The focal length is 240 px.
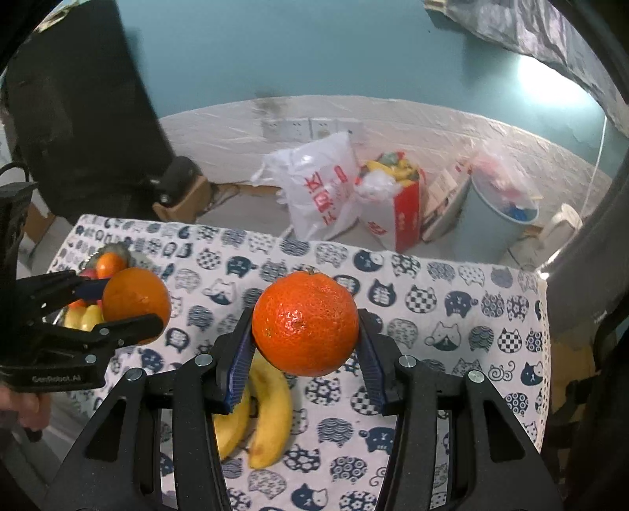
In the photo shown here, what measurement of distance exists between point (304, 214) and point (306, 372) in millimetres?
654

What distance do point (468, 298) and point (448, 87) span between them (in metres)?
0.577

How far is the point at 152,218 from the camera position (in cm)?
92.9

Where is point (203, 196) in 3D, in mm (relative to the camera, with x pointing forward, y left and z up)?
(994, 448, 259)

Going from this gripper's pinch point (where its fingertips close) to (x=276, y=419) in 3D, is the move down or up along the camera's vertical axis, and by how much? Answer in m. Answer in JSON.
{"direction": "down", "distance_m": 0.132}

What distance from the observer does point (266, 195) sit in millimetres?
990

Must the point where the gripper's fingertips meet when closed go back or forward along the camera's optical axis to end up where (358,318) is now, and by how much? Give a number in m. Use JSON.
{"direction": "back", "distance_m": 0.030}

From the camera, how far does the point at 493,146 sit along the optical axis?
448 millimetres

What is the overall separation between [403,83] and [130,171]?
1.005 m

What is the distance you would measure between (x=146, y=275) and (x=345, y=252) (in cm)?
23.9

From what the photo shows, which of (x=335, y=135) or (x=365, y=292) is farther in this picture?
(x=335, y=135)

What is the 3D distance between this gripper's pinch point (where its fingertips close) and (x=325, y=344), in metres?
0.043

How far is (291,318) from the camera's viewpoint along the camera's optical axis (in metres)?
0.089

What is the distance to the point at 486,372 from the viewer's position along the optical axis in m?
0.208

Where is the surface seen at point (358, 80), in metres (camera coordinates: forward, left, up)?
(0.536, -0.151, 0.483)

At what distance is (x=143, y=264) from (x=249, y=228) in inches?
21.37

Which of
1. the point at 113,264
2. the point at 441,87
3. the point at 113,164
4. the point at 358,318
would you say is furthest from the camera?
the point at 113,164

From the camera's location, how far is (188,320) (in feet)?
0.982

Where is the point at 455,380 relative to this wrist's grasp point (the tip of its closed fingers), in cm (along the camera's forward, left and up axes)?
(-6.6, -5.1, -0.7)

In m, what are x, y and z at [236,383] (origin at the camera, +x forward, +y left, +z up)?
(0.071, 0.023, -0.043)

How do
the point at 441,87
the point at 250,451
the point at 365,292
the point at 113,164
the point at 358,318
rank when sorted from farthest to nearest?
the point at 113,164
the point at 441,87
the point at 365,292
the point at 250,451
the point at 358,318

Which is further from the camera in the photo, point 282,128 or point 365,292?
point 282,128

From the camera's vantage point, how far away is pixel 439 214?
651mm

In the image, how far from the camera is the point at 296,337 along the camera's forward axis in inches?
3.43

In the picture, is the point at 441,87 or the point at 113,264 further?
the point at 441,87

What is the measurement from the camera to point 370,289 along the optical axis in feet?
0.965

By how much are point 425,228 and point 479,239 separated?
0.184 meters
